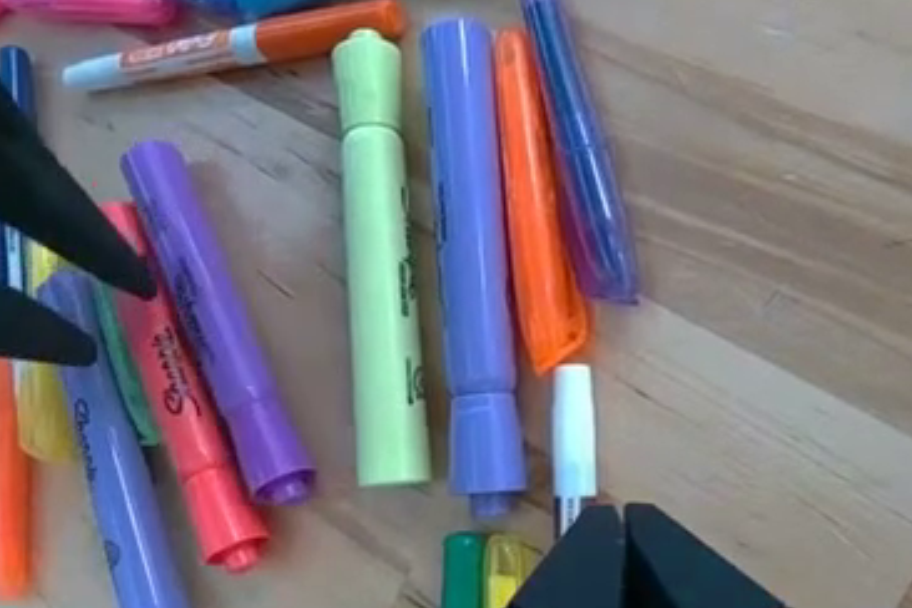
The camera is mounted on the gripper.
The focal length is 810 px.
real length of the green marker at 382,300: 12 cm
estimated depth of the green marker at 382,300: 20 cm
